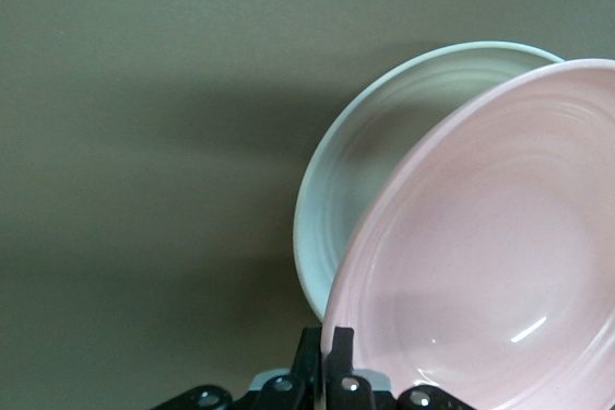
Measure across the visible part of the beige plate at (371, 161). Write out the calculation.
Physical size ~ 14.8 cm
Edge pixels: (294, 256), (493, 41)
Apparent size = sqrt((493 - 294)**2 + (256 - 41)**2) = 293 px
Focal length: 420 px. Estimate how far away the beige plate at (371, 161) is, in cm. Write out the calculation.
Distance = focal length * physical size / apparent size = 420 * 14.8 / 293 = 21.2 cm
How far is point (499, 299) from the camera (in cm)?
18.0
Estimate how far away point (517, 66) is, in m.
0.218
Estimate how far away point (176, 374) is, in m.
0.258
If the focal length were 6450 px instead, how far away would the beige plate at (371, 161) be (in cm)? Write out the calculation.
Distance = focal length * physical size / apparent size = 6450 * 14.8 / 293 = 325.8 cm
